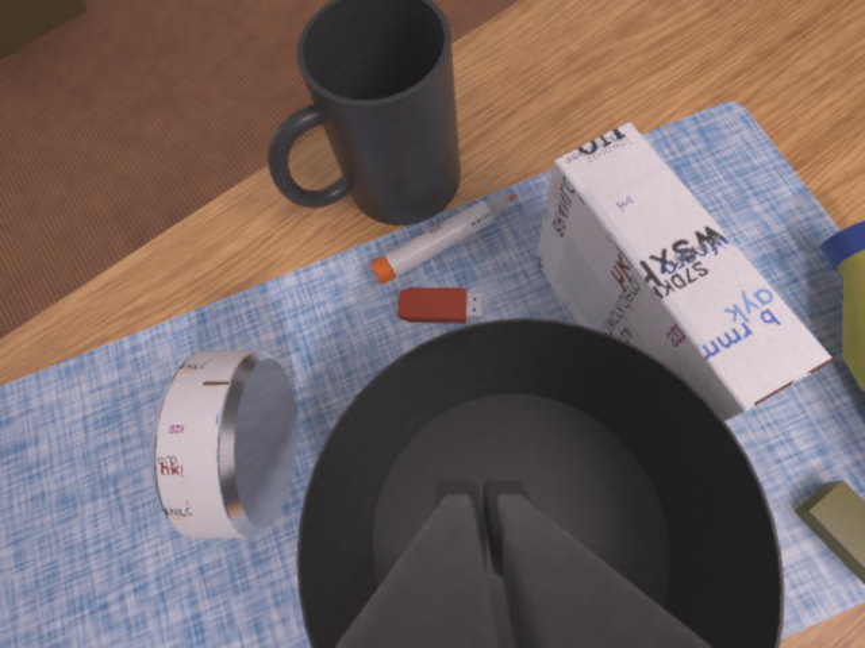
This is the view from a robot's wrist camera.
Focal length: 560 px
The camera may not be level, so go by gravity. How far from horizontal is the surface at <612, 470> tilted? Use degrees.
0°
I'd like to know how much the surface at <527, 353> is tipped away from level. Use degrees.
84°
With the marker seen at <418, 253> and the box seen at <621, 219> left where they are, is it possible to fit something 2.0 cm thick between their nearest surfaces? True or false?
true
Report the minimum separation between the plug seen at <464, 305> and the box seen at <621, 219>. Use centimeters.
3.8 cm
